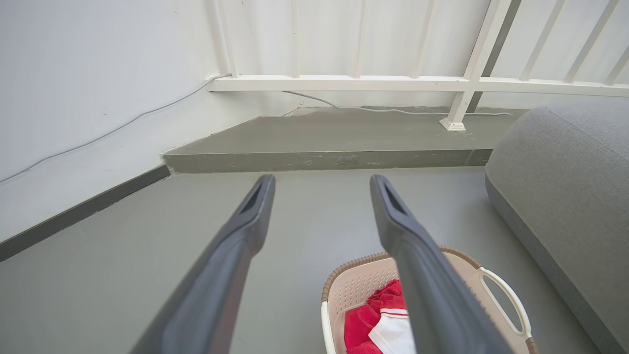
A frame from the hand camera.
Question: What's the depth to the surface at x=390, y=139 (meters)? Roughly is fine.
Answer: Approximately 0.81 m.

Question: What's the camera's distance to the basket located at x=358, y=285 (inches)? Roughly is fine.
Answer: Approximately 17 in.

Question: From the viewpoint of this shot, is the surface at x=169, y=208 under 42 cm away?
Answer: No.

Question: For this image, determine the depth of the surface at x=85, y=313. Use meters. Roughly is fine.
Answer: Approximately 0.44 m.

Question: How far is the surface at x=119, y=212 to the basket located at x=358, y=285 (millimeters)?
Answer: Approximately 651 mm.

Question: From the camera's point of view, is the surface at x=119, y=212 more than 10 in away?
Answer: Yes.

